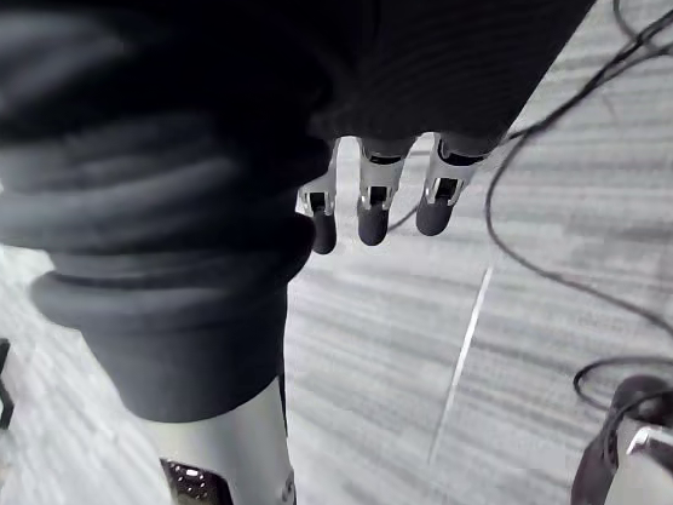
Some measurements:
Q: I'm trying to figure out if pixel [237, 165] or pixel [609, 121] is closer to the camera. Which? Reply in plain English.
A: Pixel [237, 165], I think.
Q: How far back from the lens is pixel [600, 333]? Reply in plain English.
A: The camera is 46.7 cm from pixel [600, 333].
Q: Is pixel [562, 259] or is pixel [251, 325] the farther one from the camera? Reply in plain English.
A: pixel [562, 259]
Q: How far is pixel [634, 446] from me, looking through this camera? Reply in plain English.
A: 34.2 cm or so.
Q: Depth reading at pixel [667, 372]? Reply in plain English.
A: The camera is 41.9 cm from pixel [667, 372].
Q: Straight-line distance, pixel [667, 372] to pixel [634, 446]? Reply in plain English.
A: The distance is about 13.6 cm.
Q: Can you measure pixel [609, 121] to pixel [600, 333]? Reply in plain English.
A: The distance is about 30.0 cm.
